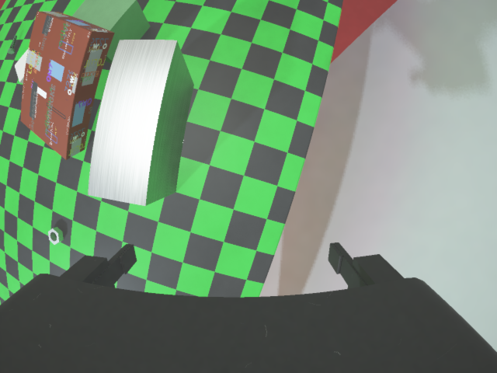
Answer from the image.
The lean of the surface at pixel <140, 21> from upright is 0 deg.
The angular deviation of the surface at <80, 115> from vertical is 0 deg.
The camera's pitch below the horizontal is 84 deg.
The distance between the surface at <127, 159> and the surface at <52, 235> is 21.0 cm.
